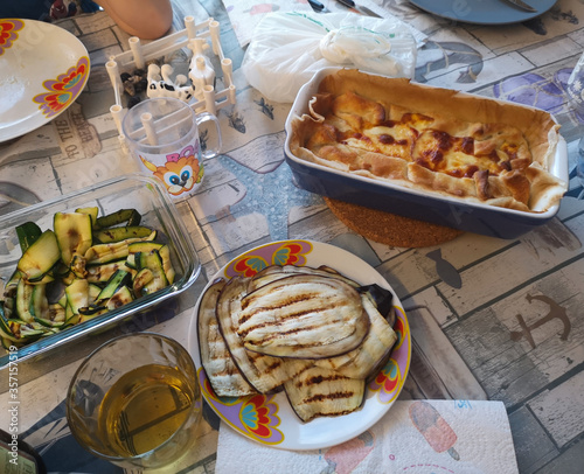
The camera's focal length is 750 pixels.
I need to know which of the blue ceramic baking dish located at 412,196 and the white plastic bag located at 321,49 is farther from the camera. the white plastic bag
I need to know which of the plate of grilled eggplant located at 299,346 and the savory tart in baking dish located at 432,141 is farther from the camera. the savory tart in baking dish
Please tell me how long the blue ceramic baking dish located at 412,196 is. 25.7 centimeters
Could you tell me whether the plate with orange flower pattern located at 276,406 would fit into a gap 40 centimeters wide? yes
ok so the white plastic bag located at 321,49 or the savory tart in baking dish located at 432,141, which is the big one the savory tart in baking dish
